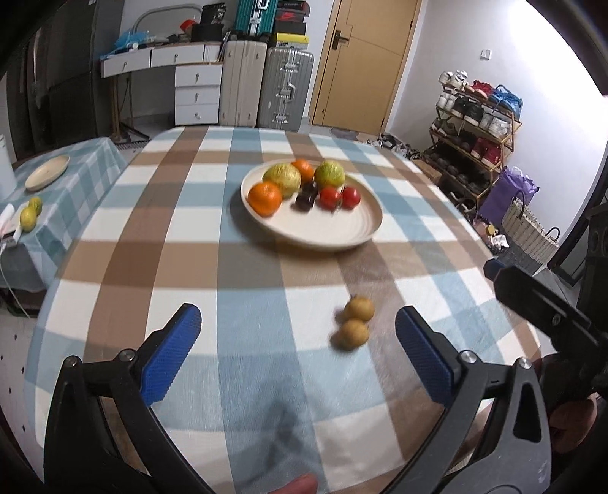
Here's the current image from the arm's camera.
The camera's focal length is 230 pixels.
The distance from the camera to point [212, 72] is 127 cm.
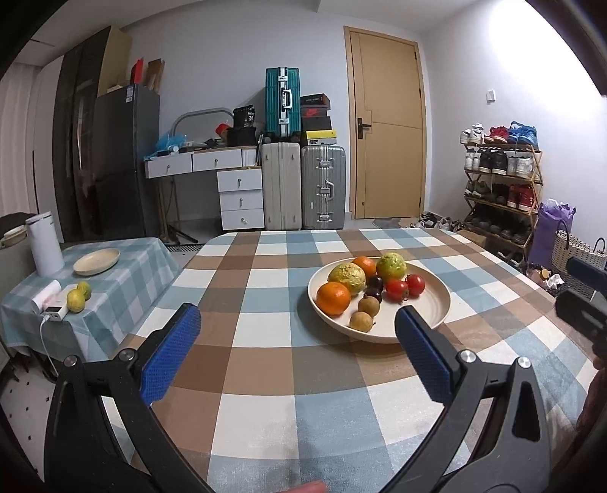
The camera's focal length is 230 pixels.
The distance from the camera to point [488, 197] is 128 cm.
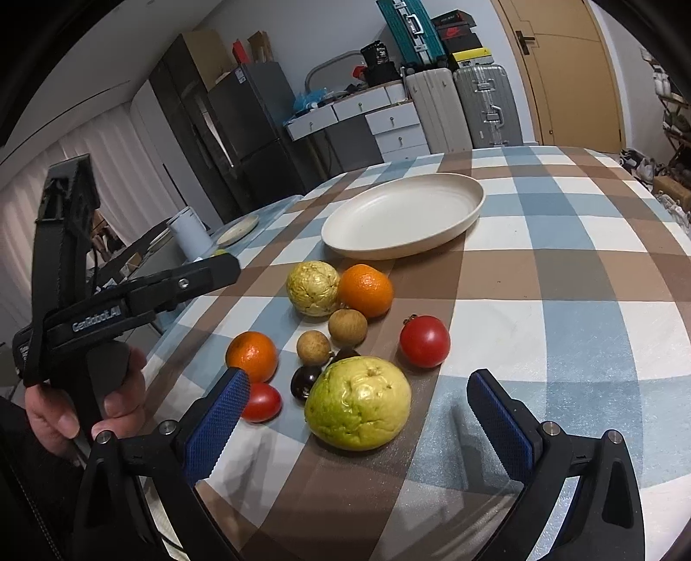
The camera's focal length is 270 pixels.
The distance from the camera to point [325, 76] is 164 cm.
